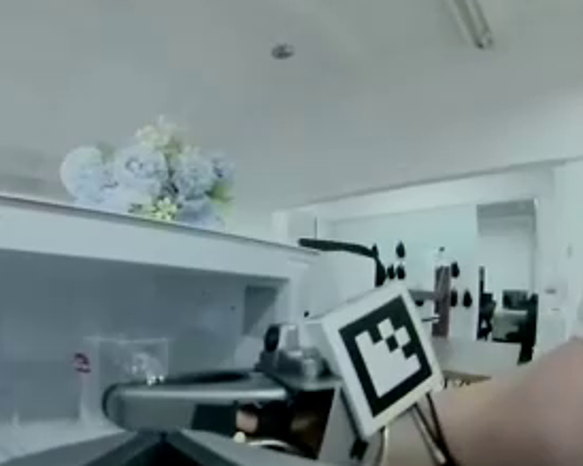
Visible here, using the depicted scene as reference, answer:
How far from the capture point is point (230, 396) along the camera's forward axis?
160mm

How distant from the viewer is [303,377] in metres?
0.181

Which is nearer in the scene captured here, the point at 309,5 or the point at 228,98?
the point at 309,5

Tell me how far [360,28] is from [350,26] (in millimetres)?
128

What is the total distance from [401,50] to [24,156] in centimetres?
601.4

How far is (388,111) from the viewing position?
13.210ft

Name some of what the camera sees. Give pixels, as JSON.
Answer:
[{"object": "cup", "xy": [130, 358]}]

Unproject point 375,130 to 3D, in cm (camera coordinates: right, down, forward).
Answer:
(105.8, -123.8, 411.2)

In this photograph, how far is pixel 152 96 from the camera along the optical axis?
13.125ft

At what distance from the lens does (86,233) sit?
0.167 m

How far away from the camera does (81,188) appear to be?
0.227 m

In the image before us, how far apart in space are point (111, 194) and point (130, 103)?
15.357ft

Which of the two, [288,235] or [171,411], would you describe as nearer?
[171,411]

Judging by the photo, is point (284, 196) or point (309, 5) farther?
point (284, 196)

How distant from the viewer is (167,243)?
0.701ft

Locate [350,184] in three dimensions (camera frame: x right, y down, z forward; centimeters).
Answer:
(74.3, -61.3, 426.8)

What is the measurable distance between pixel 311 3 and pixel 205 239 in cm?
360.1

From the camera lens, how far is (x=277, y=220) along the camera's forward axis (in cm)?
546.7
